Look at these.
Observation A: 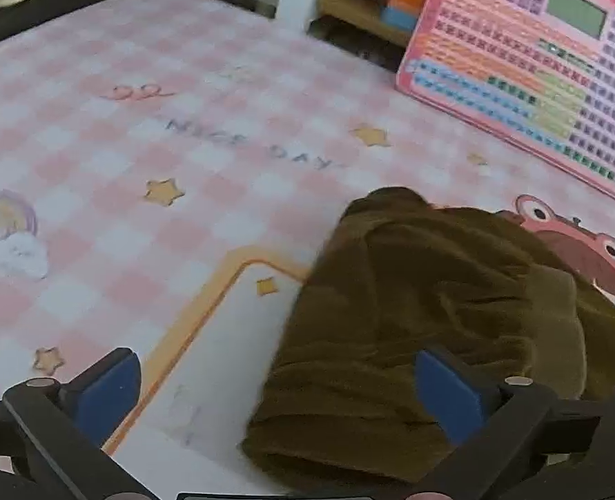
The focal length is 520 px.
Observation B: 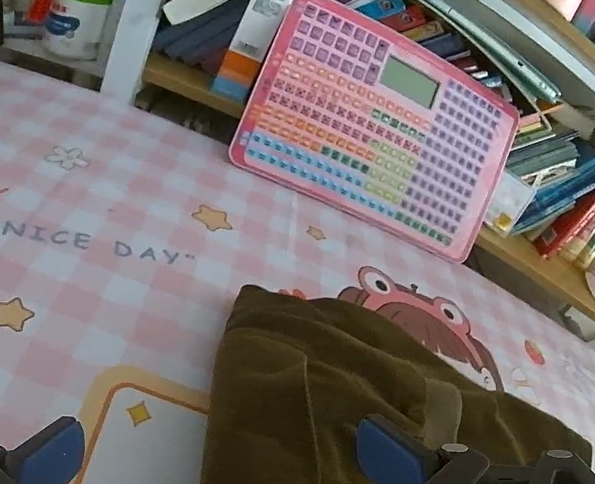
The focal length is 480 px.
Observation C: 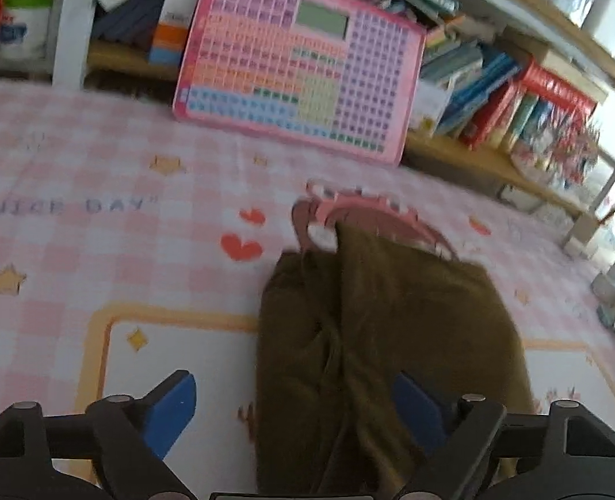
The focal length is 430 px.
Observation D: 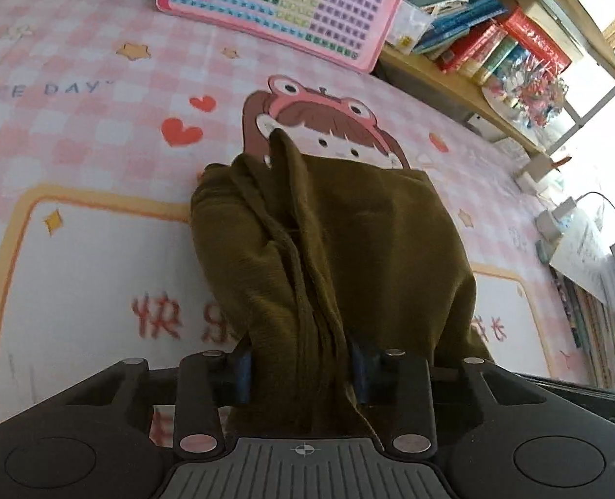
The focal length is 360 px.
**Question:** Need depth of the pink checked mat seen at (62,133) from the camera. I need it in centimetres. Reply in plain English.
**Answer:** Roughly 20.8cm.

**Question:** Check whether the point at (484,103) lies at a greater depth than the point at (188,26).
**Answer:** Yes

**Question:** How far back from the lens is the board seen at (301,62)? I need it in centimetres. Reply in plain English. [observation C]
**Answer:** That's 50.2cm.

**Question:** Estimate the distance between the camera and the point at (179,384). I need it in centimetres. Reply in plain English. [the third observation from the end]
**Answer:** Depth: 26.6cm.

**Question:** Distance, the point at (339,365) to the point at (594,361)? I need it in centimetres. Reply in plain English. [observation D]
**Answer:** roughly 50.7cm

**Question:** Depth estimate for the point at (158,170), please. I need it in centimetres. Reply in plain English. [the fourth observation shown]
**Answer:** The depth is 23.4cm.

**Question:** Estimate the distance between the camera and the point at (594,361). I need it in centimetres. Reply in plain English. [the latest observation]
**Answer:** The point at (594,361) sits about 39.2cm away.

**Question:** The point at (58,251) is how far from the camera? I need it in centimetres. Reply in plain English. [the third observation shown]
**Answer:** It's 26.0cm away.

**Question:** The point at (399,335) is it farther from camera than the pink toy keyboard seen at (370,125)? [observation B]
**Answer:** No

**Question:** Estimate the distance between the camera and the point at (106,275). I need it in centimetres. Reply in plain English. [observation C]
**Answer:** The camera is 26.2cm from the point at (106,275).

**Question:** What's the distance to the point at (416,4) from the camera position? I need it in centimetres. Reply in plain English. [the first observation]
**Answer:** Looks like 52.8cm.

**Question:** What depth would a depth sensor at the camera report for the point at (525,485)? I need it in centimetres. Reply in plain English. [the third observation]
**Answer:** It's 5.8cm away.

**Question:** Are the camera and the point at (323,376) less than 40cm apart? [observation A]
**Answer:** Yes

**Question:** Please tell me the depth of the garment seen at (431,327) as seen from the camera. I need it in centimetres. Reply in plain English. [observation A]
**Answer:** 23.9cm, roughly.

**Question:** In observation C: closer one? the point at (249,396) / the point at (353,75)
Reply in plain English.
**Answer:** The point at (249,396) is closest.

